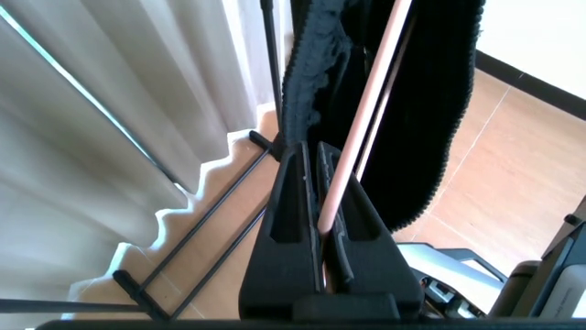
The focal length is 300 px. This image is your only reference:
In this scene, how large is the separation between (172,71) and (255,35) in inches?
14.55

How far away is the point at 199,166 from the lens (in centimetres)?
121.4

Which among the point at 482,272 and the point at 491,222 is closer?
the point at 482,272

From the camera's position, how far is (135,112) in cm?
75.2

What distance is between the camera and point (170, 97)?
0.86m

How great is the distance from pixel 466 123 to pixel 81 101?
1426 mm

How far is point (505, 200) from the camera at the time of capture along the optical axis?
1.17 meters

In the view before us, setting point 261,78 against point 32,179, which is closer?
point 32,179

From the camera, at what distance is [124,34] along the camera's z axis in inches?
25.61

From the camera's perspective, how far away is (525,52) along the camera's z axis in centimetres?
129.3

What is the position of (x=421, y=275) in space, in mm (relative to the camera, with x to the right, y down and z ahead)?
(374, 310, 839)

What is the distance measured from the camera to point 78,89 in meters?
0.62

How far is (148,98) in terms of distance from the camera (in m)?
0.82

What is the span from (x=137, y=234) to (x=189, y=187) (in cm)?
23.8

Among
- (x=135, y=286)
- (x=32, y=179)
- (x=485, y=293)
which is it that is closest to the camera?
(x=32, y=179)

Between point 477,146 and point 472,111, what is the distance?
18.6 cm

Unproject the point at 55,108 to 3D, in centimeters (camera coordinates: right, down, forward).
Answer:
(-49.4, -12.1, 62.3)

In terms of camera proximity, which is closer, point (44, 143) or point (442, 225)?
point (44, 143)

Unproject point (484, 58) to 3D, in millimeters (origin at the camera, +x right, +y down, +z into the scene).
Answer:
(935, -517, 1411)

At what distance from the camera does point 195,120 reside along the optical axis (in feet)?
3.24

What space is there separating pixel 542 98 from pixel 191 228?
1.65 metres

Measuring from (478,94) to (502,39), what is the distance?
0.25m

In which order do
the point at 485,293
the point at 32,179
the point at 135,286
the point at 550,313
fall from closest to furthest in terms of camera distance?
the point at 550,313 < the point at 32,179 < the point at 485,293 < the point at 135,286
